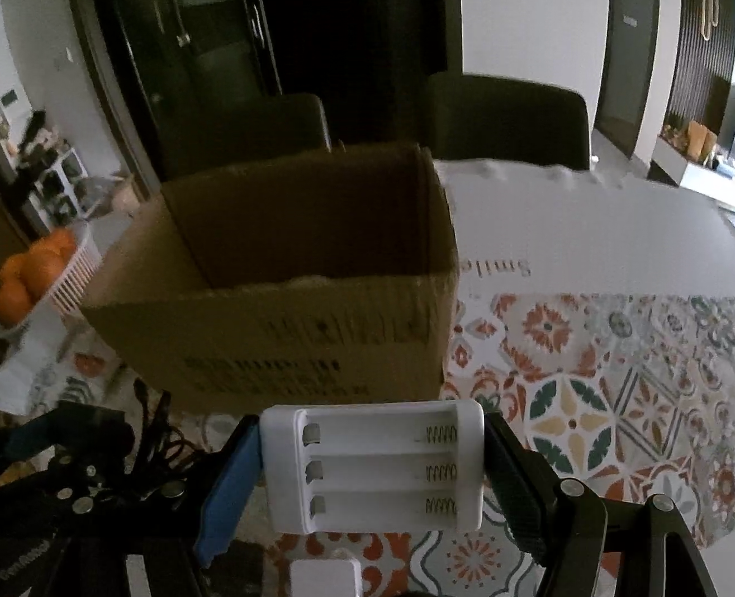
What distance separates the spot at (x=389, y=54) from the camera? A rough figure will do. 117 centimetres.
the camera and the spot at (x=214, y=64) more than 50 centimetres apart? yes
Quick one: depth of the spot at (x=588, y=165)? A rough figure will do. I'd say 60 centimetres.
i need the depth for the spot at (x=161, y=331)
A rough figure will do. The depth is 17 centimetres.
